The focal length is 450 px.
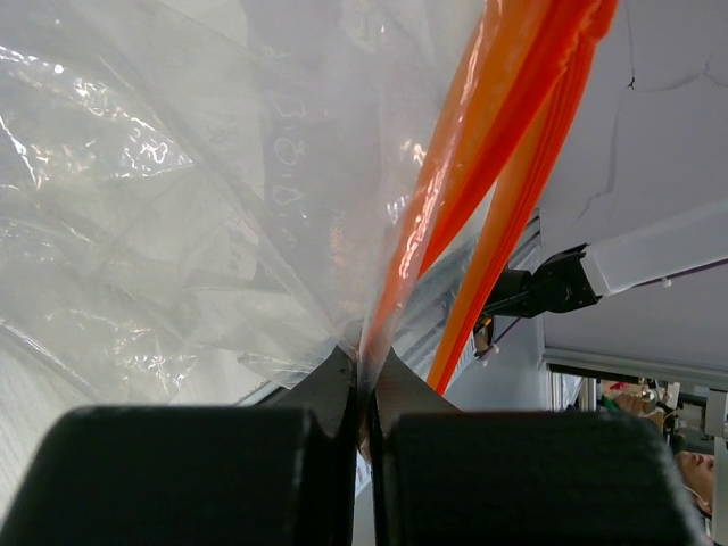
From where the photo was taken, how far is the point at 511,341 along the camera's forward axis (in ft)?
2.366

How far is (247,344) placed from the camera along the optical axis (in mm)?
304

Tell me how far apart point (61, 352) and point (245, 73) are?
7.78 inches

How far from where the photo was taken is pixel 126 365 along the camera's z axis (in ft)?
0.793

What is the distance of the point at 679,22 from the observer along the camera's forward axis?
61.3 centimetres

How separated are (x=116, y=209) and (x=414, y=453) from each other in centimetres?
24.3

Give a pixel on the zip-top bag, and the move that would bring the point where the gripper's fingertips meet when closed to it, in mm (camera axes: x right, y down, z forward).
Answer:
(148, 205), offset (-119, -54, 96)

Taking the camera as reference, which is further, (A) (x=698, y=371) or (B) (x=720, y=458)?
(B) (x=720, y=458)

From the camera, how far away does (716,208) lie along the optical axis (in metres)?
0.414

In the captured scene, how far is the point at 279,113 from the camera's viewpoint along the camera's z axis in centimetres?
30.9

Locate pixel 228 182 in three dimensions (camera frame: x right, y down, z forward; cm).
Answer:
(-8.8, -5.7, 28.5)

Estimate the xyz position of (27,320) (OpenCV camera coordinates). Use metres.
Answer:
(-0.154, 0.023, 0.199)

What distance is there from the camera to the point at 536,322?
828 mm

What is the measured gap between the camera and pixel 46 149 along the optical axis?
205 mm

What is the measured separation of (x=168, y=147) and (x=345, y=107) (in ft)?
0.462

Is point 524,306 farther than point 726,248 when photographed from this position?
Yes

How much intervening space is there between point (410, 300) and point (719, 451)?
88.0cm
